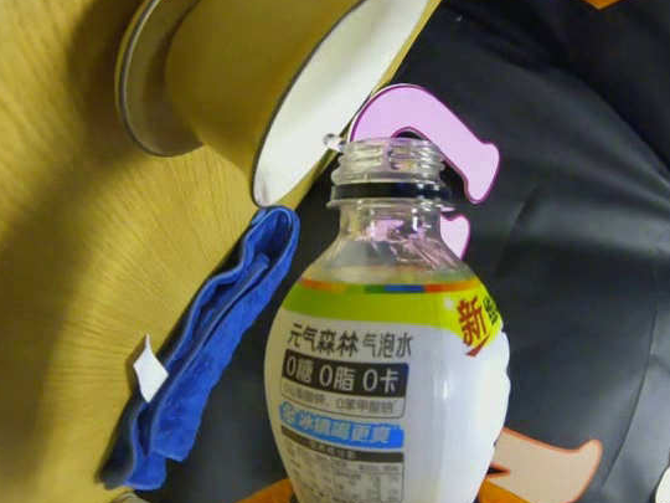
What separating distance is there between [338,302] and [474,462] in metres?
0.053

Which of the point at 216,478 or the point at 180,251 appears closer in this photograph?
the point at 180,251

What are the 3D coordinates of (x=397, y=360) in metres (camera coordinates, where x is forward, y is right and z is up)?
(0.072, 0.012, -0.023)

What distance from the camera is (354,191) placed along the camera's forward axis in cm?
9.6

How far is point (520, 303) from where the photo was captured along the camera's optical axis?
2.245 ft

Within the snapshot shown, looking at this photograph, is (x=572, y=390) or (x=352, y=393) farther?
(x=572, y=390)

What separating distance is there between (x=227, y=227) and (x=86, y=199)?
0.747 ft

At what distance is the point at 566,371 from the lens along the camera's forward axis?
0.621 m

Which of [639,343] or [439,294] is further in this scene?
[639,343]

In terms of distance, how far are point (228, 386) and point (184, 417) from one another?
0.511 ft

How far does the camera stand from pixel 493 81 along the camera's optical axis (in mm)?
757

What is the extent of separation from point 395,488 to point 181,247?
257mm

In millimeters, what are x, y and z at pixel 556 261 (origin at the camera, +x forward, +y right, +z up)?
(729, 450, -13)

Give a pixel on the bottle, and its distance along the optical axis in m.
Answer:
(387,403), 0.070 m

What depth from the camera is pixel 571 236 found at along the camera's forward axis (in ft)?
2.454

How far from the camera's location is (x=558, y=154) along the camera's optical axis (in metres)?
0.759

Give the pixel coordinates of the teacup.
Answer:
[273, 49]

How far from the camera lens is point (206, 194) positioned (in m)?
0.273

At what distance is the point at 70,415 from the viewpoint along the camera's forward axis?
0.695ft
